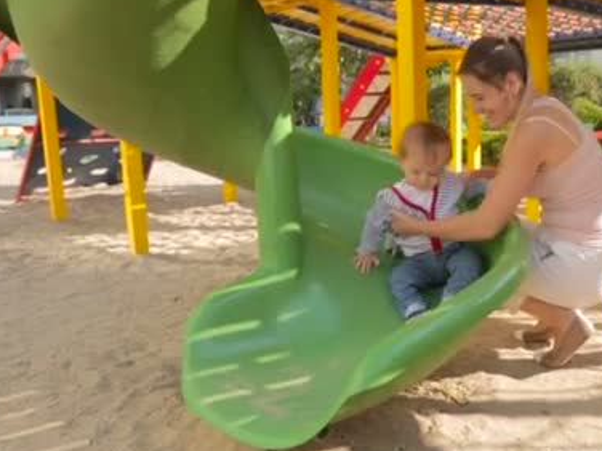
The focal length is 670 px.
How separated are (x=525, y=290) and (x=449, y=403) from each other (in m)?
0.56

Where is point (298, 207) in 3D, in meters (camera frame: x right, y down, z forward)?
(-0.01, -0.09, 3.26)

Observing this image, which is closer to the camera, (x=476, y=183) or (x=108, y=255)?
(x=476, y=183)

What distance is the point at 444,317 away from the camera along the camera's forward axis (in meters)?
2.05

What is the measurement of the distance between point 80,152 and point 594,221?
8128mm

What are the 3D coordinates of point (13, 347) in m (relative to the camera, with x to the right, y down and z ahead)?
(-1.45, 0.62, 3.60)

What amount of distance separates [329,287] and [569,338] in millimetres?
1053

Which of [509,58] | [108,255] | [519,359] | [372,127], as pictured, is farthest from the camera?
[372,127]

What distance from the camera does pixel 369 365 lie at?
1984 millimetres

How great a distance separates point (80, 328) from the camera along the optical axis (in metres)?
3.84

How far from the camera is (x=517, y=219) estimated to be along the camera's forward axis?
2601 millimetres

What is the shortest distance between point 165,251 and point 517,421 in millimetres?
3939

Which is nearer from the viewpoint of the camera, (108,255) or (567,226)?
(567,226)

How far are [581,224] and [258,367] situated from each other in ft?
4.55

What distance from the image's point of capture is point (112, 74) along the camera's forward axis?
2639mm

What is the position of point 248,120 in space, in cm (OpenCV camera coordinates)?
(-24, -50, 322)

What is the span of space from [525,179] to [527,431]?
2.96 ft

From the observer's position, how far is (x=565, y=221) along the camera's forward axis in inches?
103

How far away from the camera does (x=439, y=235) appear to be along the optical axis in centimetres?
258

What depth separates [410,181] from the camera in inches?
111

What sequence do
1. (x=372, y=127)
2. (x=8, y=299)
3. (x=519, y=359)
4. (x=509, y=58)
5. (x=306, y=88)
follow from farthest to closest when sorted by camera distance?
(x=306, y=88) → (x=372, y=127) → (x=8, y=299) → (x=519, y=359) → (x=509, y=58)

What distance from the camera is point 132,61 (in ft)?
8.57

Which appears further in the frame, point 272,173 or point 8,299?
point 8,299
